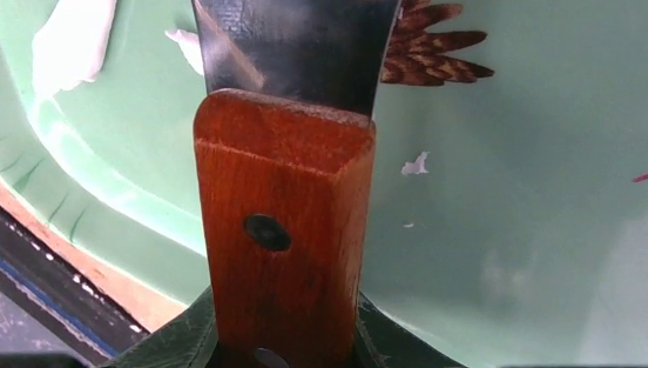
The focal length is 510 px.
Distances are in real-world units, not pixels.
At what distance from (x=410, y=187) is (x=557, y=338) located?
54mm

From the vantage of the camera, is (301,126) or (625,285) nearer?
(301,126)

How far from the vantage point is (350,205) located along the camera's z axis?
0.070 metres

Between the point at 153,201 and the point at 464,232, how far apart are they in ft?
0.340

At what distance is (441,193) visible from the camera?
0.110 meters

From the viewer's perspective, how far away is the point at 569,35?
0.079m

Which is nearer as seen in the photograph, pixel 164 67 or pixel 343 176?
pixel 343 176

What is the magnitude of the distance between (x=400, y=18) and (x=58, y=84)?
0.091 m

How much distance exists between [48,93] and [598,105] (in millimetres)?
126

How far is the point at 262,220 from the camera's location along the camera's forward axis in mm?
73

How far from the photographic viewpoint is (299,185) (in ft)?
0.220

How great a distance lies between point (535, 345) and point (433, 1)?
9.2 centimetres

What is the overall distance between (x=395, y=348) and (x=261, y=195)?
0.127 ft

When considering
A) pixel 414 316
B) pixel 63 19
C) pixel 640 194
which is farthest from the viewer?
pixel 414 316

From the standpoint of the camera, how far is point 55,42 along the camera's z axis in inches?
4.78

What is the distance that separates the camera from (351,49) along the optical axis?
0.067m

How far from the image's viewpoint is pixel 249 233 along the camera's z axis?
0.075 m

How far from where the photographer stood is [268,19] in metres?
0.068

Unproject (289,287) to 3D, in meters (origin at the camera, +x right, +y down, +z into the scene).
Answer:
(-0.005, 0.016, 0.078)

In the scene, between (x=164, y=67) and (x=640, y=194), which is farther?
(x=164, y=67)

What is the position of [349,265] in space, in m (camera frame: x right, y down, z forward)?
(0.004, 0.012, 0.076)

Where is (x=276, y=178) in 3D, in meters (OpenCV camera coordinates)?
(-0.006, -0.001, 0.068)

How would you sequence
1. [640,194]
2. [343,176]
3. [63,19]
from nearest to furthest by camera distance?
[343,176], [640,194], [63,19]
